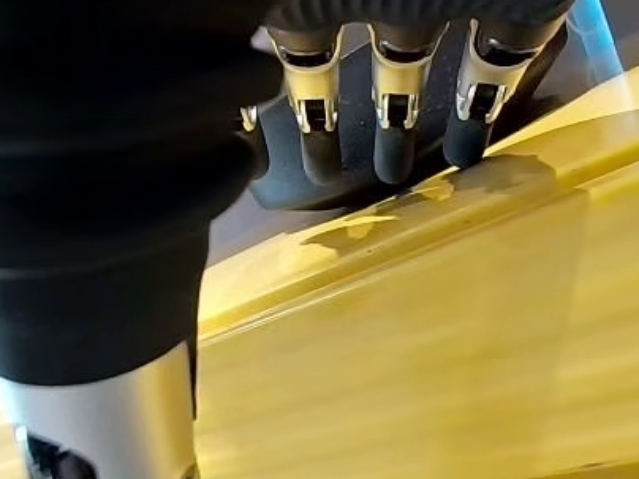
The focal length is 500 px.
the surface at (171,89)–the surface at (600,334) distance: 3.5 inches
the surface at (375,226) to the surface at (388,396) dist: 1.6 inches
farther from lens, the surface at (386,226) or the surface at (171,89): The surface at (386,226)
the surface at (388,396) or the surface at (600,334) farther away: The surface at (388,396)
